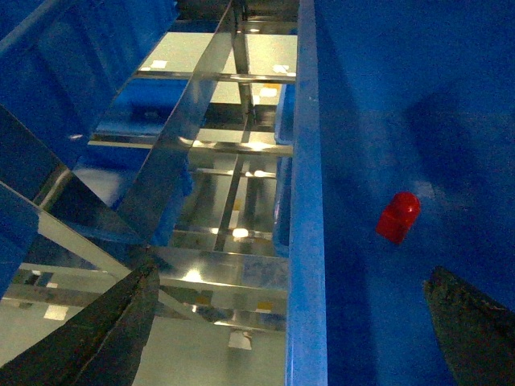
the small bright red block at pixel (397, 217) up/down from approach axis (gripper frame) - 0.11 metres down.
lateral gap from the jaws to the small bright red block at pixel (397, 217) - 0.13 metres right.
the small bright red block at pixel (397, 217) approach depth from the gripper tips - 0.20 metres.
